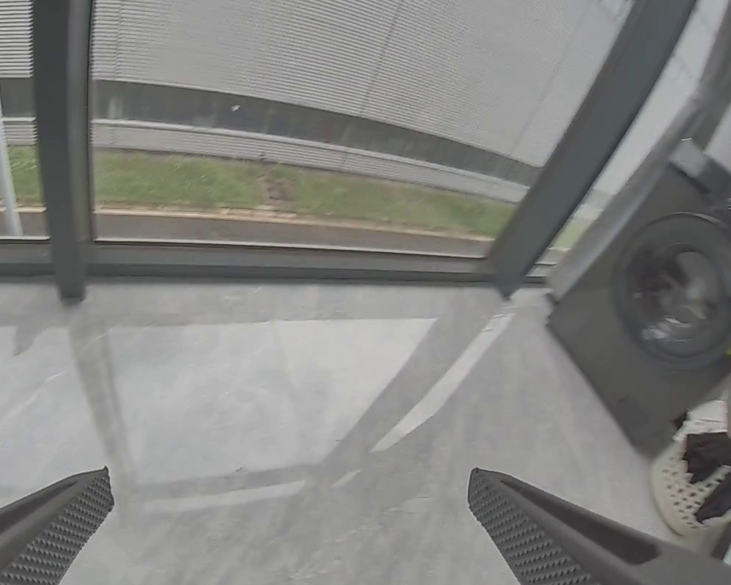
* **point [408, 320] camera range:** 118.2cm
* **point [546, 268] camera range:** 170.3cm
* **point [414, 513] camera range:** 73.9cm
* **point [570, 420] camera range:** 115.5cm
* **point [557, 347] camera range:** 142.9cm
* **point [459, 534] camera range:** 74.2cm
